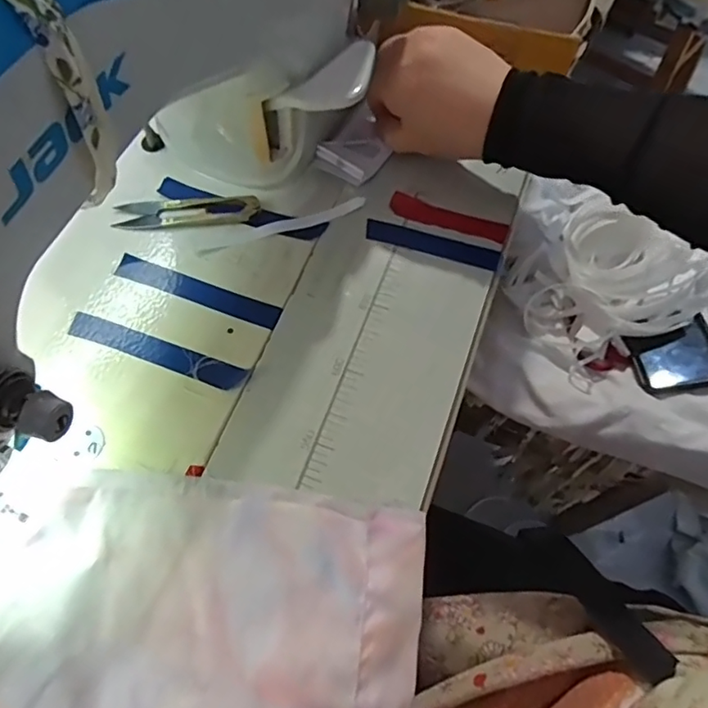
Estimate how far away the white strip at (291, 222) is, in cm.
38.6
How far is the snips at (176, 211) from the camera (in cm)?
39.3
